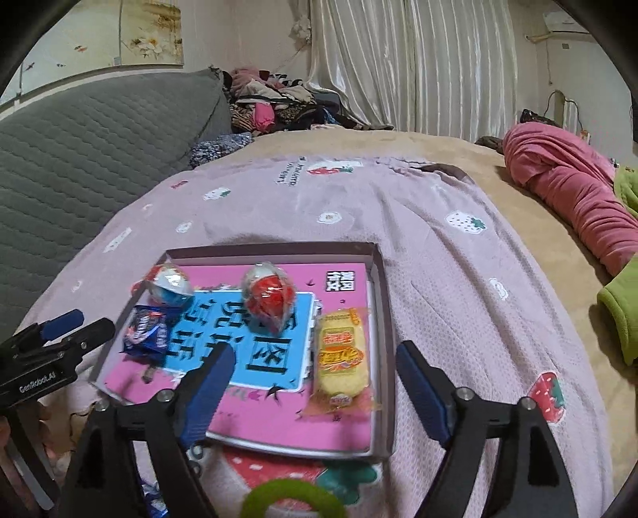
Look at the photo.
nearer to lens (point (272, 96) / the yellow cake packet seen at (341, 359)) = yellow cake packet seen at (341, 359)
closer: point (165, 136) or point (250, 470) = point (250, 470)
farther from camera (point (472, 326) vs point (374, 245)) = point (374, 245)
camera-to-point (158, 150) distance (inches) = 30.2
